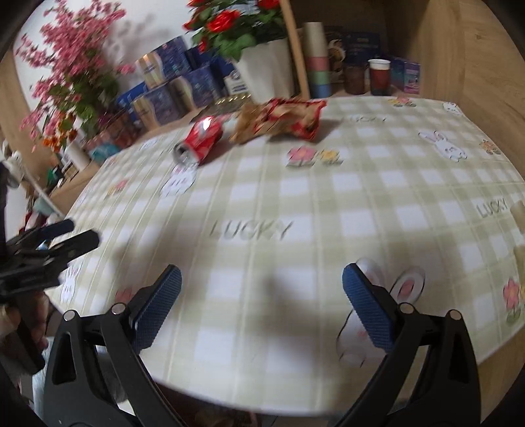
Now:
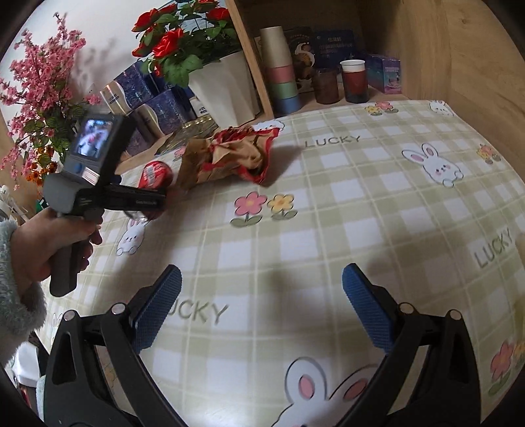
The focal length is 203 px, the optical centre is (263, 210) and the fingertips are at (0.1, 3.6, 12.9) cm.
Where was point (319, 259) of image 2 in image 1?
[364, 194]
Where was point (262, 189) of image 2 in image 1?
[312, 145]
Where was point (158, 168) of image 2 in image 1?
[213, 123]
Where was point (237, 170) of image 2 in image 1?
[292, 127]
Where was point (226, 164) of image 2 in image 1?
[286, 119]
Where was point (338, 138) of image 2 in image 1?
[368, 118]
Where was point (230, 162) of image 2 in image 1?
[290, 118]
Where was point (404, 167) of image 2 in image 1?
[420, 143]
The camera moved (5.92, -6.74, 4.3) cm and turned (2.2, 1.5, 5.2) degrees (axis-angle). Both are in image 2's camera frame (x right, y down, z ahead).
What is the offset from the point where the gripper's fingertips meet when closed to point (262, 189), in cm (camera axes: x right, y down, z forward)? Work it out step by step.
In image 1: (312, 145)
Lens distortion: too large to triangulate
Depth ≈ 26.2 cm
Right of the camera = (x − centre x) × depth / focal length = (262 − 263) × 26.2 / 203 = -0.1 cm
Down from the camera = (y − centre y) × depth / focal length = (189 − 210) × 26.2 / 203 = -2.7 cm
Offset = (right, down, depth) − fingertips = (-0.1, -2.7, 26.2) − (0.1, 3.6, 12.9) = (-0.2, -6.3, 13.3) cm
Is that point where the fingertips would close? no
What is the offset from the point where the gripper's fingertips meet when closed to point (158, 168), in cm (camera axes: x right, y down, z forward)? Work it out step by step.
In image 1: (213, 123)
Lens distortion: too large to triangulate
Depth ≈ 30.0 cm
Right of the camera ≈ -17.3 cm
Down from the camera ≈ -6.9 cm
Offset = (right, down, depth) − fingertips = (-17.3, -6.9, 30.0) − (0.1, 3.6, 12.9) = (-17.4, -10.5, 17.1) cm
Is that point where the fingertips would close? no
